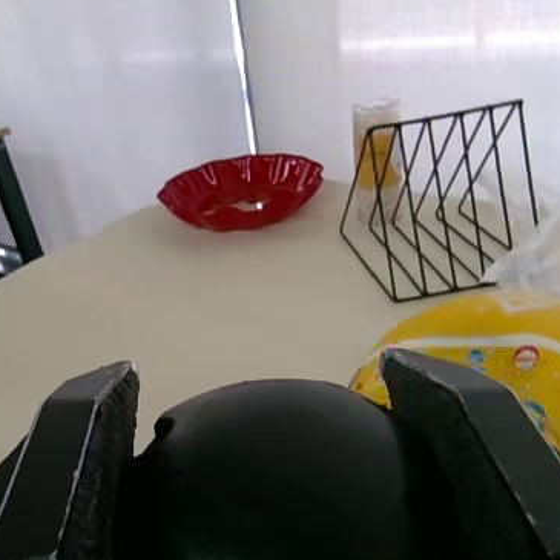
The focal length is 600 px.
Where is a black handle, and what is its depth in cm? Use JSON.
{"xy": [272, 534], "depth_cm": 6.7}
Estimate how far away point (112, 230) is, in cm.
92.7
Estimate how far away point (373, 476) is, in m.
0.073
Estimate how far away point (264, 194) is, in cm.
91.8
